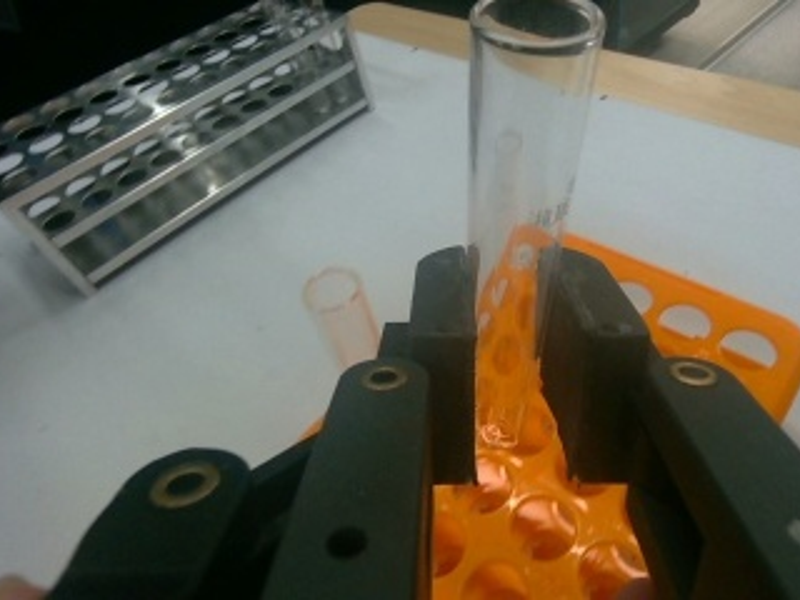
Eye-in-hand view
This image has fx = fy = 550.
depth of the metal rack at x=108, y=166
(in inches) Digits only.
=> 12.5
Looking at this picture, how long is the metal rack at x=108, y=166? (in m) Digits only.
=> 0.238
